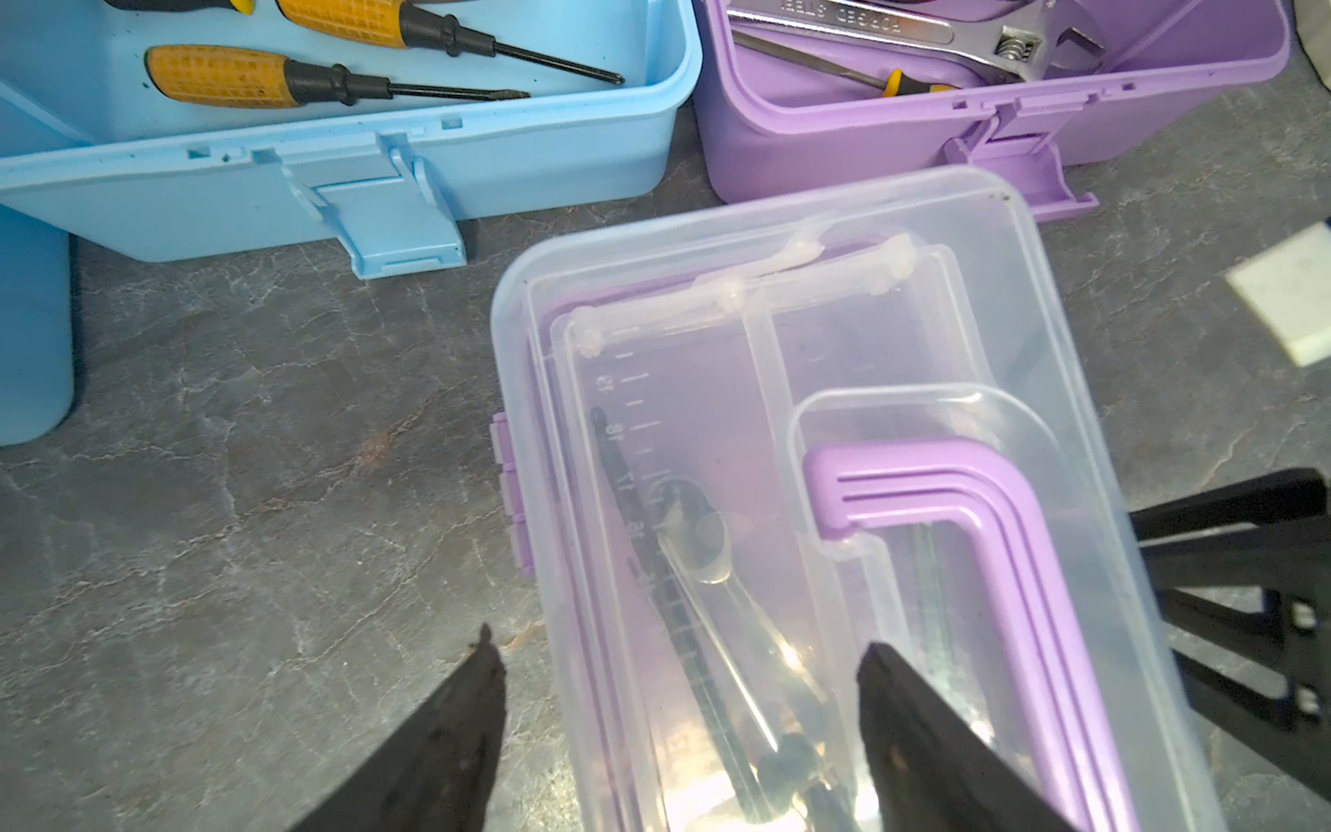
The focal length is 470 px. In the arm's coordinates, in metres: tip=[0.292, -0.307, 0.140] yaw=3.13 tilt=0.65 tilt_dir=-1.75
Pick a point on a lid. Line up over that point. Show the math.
Lid: pixel (898, 498)
Where the gripper would land: (633, 573)
Error right in the picture ≈ 0.055 m
Error up in the picture ≈ 0.033 m
Picture right, in the arm's axes = (cos(yaw), sin(yaw)) = (cos(3.13), sin(3.13)) = (-1.000, 0.012)
Picture up, in the arm's axes = (-sin(yaw), cos(yaw)) = (-0.012, -1.000)
Move = error right × picture right + error up × picture up = 0.055 × (-1.000, 0.012) + 0.033 × (-0.012, -1.000) = (-0.055, -0.032) m
Target = tip + move = (0.292, -0.307) + (-0.055, -0.032) = (0.237, -0.339) m
Length of the move = √((-0.055)² + (-0.032)²) = 0.064 m
Lined up before the move (within 0.02 m)? 0.064 ≥ 0.02, so no
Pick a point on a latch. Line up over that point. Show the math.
Latch: pixel (367, 188)
Where the gripper would land: (633, 573)
Error right in the picture ≈ -0.106 m
Error up in the picture ≈ 0.140 m
Picture right, in the arm's axes = (cos(yaw), sin(yaw)) = (cos(3.13), sin(3.13)) = (-1.000, 0.012)
Picture up, in the arm's axes = (-sin(yaw), cos(yaw)) = (-0.012, -1.000)
Move = error right × picture right + error up × picture up = -0.106 × (-1.000, 0.012) + 0.140 × (-0.012, -1.000) = (0.104, -0.141) m
Target = tip + move = (0.292, -0.307) + (0.104, -0.141) = (0.396, -0.448) m
Length of the move = √(0.104² + (-0.141)²) = 0.175 m
Lined up before the move (within 0.02 m)? 0.175 ≥ 0.02, so no
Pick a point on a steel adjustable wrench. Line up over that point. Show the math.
Steel adjustable wrench: pixel (1005, 47)
Where the gripper would land: (633, 573)
Error right in the picture ≈ 0.214 m
Error up in the picture ≈ 0.277 m
Picture right, in the arm's axes = (cos(yaw), sin(yaw)) = (cos(3.13), sin(3.13)) = (-1.000, 0.012)
Picture up, in the arm's axes = (-sin(yaw), cos(yaw)) = (-0.012, -1.000)
Move = error right × picture right + error up × picture up = 0.214 × (-1.000, 0.012) + 0.277 × (-0.012, -1.000) = (-0.217, -0.274) m
Target = tip + move = (0.292, -0.307) + (-0.217, -0.274) = (0.075, -0.581) m
Length of the move = √((-0.217)² + (-0.274)²) = 0.350 m
Lined up before the move (within 0.02 m)? 0.350 ≥ 0.02, so no
